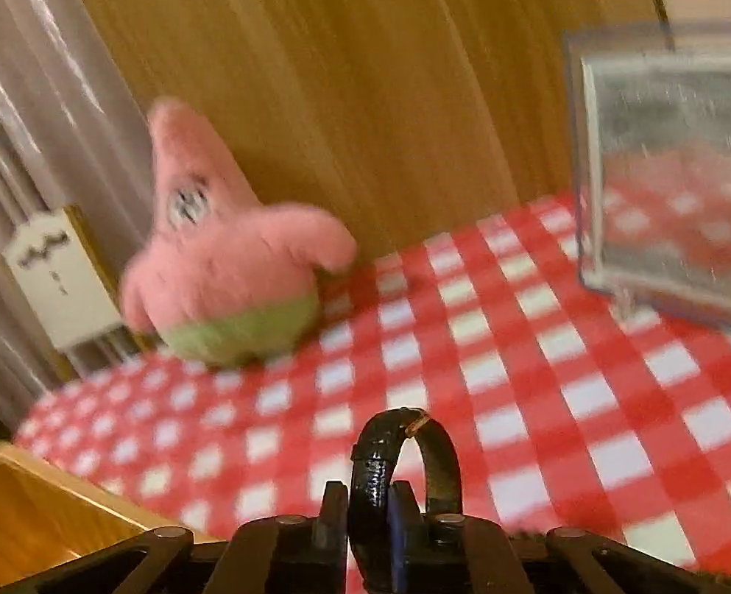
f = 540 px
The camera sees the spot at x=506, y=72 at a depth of 46.7 centimeters.
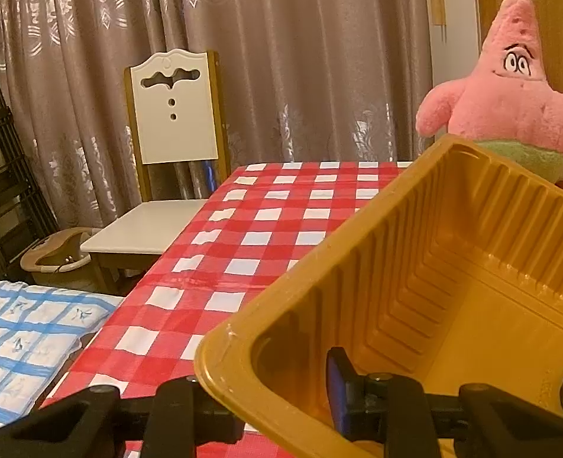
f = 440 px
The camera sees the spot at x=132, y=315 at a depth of 34.2 centimeters.
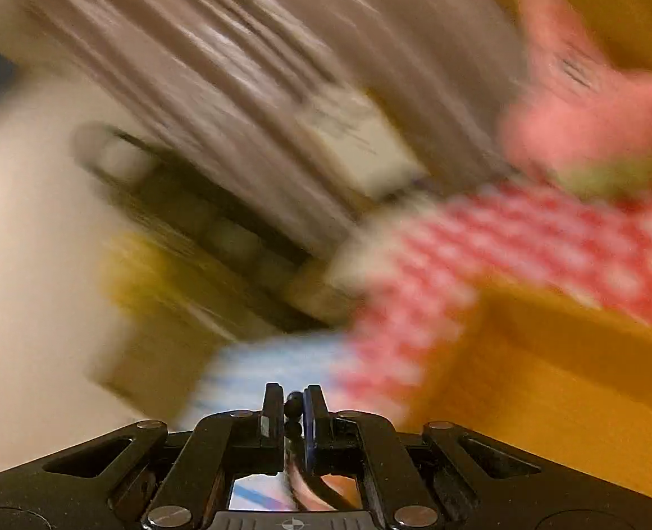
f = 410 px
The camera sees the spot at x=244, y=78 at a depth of 160.4 centimeters.
